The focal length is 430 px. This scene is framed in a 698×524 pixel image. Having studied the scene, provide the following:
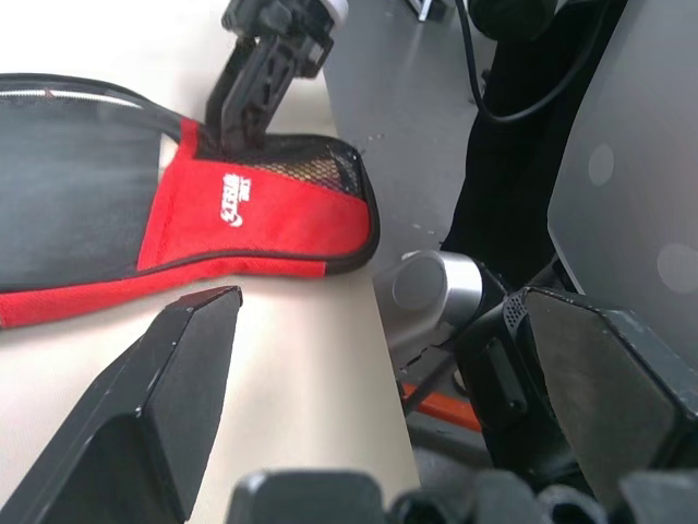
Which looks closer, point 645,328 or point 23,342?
point 645,328

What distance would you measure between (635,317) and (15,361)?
0.208 m

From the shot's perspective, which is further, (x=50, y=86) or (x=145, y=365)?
(x=50, y=86)

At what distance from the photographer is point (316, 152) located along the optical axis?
27.5 centimetres

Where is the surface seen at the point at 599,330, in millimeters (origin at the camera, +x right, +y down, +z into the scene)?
(44, 12, 75)

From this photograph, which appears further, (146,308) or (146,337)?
(146,308)

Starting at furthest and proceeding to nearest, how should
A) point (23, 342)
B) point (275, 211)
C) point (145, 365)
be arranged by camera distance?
1. point (275, 211)
2. point (23, 342)
3. point (145, 365)

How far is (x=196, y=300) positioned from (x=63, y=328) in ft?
0.441

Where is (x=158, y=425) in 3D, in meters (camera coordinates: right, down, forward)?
(-0.027, 0.023, 0.061)

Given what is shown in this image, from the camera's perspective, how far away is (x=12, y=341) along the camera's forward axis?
0.173 m

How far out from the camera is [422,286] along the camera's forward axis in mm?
289

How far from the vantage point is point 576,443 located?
81 millimetres

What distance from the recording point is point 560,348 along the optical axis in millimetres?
88

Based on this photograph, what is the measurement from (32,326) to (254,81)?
16.2 cm

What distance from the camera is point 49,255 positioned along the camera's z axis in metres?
0.191

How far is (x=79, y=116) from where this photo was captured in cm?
25.6

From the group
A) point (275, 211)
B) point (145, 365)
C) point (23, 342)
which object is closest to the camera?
point (145, 365)

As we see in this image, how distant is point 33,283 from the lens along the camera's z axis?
7.05 inches

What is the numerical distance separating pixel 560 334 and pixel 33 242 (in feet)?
0.715

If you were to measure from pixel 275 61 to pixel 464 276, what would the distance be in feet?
0.601

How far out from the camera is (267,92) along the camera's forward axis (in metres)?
0.244

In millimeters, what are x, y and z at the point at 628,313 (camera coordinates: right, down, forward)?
(50, 9, 76)

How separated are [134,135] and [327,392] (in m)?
0.190
